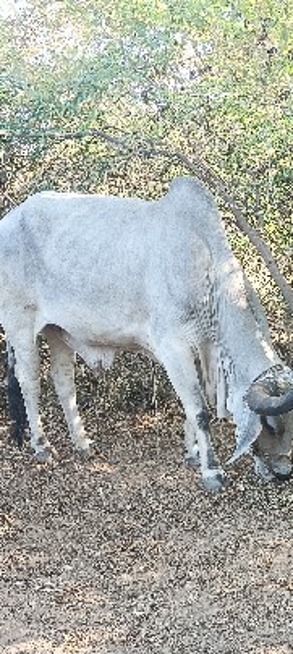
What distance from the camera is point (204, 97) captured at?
6720 mm

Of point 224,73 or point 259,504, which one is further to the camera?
point 224,73

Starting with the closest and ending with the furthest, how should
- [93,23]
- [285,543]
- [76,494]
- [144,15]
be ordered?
[285,543] → [76,494] → [144,15] → [93,23]

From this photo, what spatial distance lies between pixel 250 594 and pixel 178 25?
3929 millimetres

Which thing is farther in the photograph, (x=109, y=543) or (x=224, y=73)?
(x=224, y=73)

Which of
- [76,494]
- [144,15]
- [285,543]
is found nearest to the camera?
[285,543]

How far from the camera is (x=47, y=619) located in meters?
4.62

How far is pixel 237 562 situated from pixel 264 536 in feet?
0.96

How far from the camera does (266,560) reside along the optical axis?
16.2 feet

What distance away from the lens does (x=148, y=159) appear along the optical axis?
7.10 metres

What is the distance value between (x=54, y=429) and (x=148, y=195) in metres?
1.73

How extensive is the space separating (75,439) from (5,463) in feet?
1.53

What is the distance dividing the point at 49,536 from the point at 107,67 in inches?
123

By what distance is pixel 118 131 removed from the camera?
689 cm

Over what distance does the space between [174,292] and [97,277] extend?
0.54 m

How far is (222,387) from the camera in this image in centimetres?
583

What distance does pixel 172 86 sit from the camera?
694 centimetres

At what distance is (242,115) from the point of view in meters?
6.63

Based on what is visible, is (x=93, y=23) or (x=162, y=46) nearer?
(x=162, y=46)

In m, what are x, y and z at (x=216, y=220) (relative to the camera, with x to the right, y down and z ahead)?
(0.39, -0.59, 5.92)

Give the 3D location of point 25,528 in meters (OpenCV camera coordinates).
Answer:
(-0.67, 1.10, 5.67)

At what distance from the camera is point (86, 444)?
669 centimetres

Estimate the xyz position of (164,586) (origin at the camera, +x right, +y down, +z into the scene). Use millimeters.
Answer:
(82, 1223, 4828)
